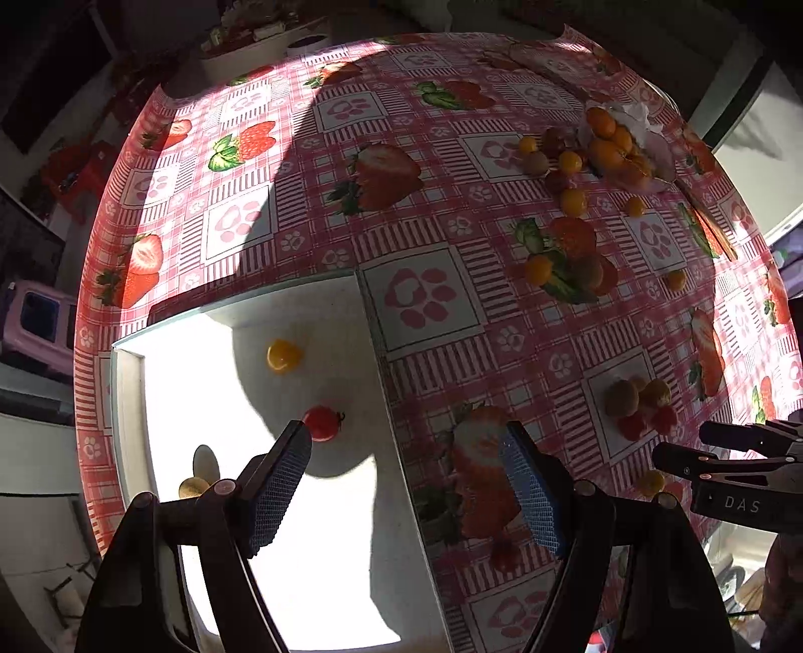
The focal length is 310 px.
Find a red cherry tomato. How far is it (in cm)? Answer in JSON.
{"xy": [321, 420], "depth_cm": 16.6}
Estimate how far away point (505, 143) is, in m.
0.249
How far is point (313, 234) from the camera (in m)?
0.221
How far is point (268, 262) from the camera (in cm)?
21.5
